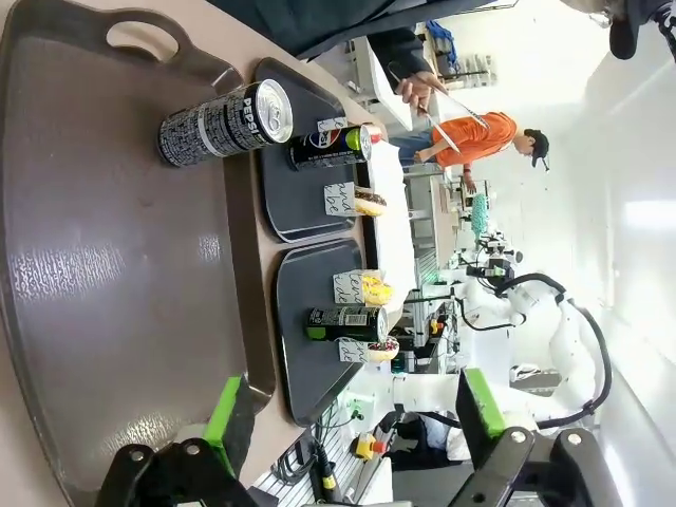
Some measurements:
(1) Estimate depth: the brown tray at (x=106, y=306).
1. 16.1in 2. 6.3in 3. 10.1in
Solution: 3. 10.1in
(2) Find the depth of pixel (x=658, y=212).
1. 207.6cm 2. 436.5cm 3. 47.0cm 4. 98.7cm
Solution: 1. 207.6cm
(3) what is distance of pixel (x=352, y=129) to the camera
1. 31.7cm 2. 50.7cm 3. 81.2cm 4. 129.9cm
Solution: 2. 50.7cm
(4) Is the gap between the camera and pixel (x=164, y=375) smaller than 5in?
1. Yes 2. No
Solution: 2. No
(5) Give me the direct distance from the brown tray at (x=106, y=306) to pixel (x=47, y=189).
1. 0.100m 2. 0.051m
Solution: 1. 0.100m
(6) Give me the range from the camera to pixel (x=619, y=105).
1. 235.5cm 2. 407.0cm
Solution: 1. 235.5cm
